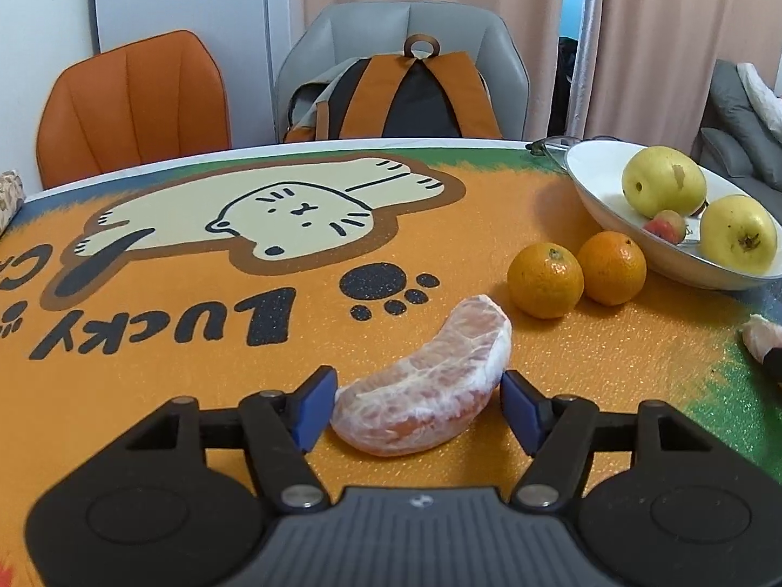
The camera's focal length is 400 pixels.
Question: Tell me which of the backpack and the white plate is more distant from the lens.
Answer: The backpack.

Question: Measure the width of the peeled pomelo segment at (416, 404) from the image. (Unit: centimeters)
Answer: Approximately 3.4 centimeters.

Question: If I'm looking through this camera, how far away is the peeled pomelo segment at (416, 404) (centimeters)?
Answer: Approximately 12.9 centimeters.

